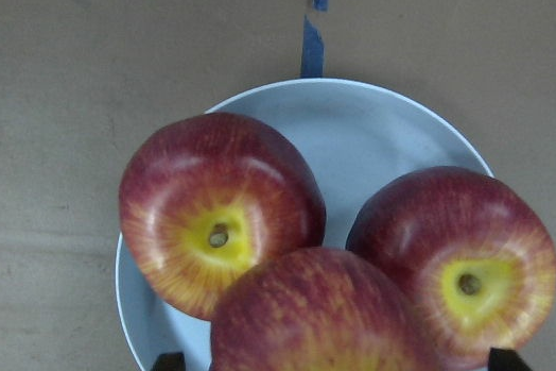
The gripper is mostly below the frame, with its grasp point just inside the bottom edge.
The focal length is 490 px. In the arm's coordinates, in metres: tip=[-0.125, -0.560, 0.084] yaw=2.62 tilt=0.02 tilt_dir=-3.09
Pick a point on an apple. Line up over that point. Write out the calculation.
Apple: pixel (326, 354)
Spot straight below the gripper: (319, 285)
Gap right in the image ~ -0.004 m
Gap up in the image ~ 0.022 m (measured in the arm's xy plane; from this camera angle, the point appears below the landing spot)
Image right, in the arm's axes = (cos(yaw), sin(yaw)) = (cos(2.62), sin(2.62)) = (-0.867, 0.498)
Image up, in the arm's axes = (-sin(yaw), cos(yaw)) = (-0.498, -0.867)
Move = gap right * image right + gap up * image up = -0.004 * (-0.867, 0.498) + 0.022 * (-0.498, -0.867) = (-0.007, -0.021) m
New position = tip + move = (-0.125, -0.560) + (-0.007, -0.021) = (-0.132, -0.581) m
Distance to move = sqrt((-0.007)**2 + (-0.021)**2) = 0.022 m
Already lined up (within 0.02 m)? 0.022 >= 0.02, so no
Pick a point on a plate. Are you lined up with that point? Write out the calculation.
Plate: pixel (380, 131)
Spot straight below the gripper: (319, 285)
Gap right in the image ~ 0.028 m
Gap up in the image ~ 0.075 m
Image right, in the arm's axes = (cos(yaw), sin(yaw)) = (cos(2.62), sin(2.62)) = (-0.867, 0.498)
Image up, in the arm's axes = (-sin(yaw), cos(yaw)) = (-0.498, -0.867)
Move = gap right * image right + gap up * image up = 0.028 * (-0.867, 0.498) + 0.075 * (-0.498, -0.867) = (-0.062, -0.051) m
New position = tip + move = (-0.125, -0.560) + (-0.062, -0.051) = (-0.187, -0.611) m
Distance to move = sqrt((-0.062)**2 + (-0.051)**2) = 0.080 m
Lined up (within 0.02 m)? 0.080 >= 0.02, so no
